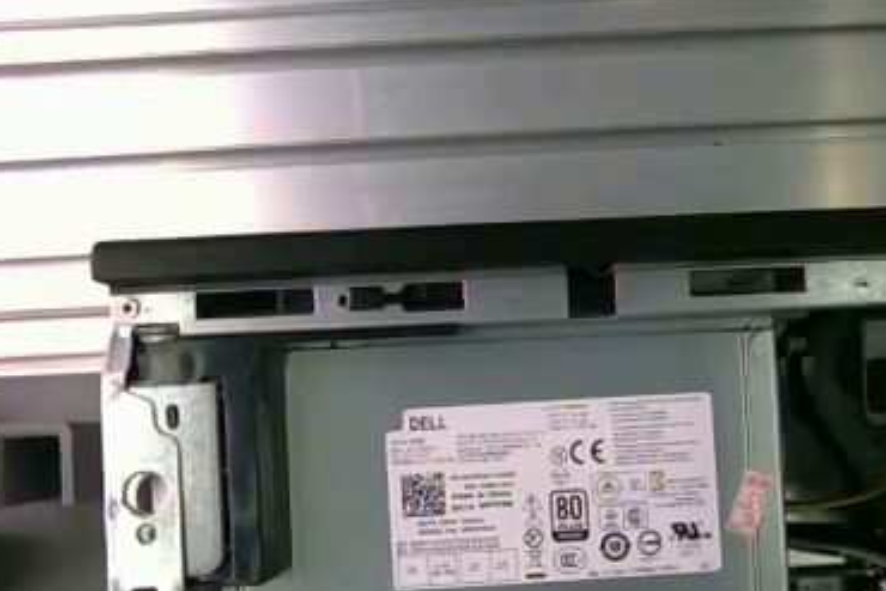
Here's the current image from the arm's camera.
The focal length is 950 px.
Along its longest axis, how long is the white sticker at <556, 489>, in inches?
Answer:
That's around 3.0 in.
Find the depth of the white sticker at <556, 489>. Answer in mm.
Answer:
Approximately 222 mm.
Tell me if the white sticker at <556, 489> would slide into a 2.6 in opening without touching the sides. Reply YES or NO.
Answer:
YES
